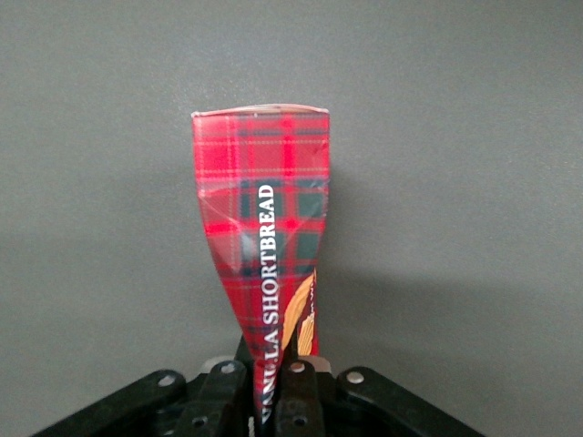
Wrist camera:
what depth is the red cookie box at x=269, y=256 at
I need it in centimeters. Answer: 10.1 centimetres.
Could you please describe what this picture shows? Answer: A black gripper is holding a red tartan package labelled as shortbread, squeezed between its jaws in front of a plain grey surface.
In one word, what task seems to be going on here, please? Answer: Grasping
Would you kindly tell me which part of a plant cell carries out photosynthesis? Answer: The chloroplast
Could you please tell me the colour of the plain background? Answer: Grey
